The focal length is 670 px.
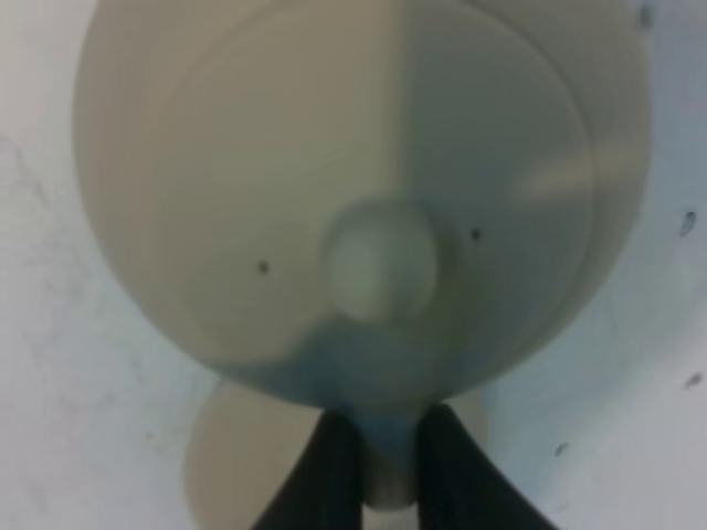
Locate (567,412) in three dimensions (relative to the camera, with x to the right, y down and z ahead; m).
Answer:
(0.085, 0.059, 0.273)

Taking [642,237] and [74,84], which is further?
[642,237]

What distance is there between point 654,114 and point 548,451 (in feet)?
0.454

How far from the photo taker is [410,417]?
4.33 inches

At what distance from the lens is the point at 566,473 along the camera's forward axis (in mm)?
286

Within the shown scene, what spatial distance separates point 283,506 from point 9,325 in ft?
0.507

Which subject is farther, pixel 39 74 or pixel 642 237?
pixel 642 237

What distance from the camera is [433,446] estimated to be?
3.89 inches

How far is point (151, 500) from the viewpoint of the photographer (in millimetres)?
243

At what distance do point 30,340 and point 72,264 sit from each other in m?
0.029

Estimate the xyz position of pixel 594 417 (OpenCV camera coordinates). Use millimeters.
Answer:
(98, 62, 278)

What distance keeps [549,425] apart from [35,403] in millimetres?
190

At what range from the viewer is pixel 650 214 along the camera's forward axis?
0.248 metres

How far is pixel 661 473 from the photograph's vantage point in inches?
11.87

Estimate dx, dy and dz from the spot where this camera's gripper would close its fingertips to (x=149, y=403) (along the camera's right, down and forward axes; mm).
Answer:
(-72, 16, 108)

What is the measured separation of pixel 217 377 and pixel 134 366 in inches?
1.06

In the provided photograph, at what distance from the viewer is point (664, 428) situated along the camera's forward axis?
0.292 m

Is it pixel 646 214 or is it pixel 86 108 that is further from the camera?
pixel 646 214

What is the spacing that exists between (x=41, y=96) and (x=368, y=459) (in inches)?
5.49

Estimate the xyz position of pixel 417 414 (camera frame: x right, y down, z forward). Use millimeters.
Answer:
(10, 24, 111)

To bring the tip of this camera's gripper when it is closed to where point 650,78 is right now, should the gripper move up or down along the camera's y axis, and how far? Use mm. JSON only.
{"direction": "up", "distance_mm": 91}

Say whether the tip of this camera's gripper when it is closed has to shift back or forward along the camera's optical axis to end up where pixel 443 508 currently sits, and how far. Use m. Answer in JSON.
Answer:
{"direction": "back", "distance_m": 0.032}

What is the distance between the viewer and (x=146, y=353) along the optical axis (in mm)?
221

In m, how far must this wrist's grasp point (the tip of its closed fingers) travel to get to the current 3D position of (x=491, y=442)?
0.164

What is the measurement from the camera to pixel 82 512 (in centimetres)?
23.8
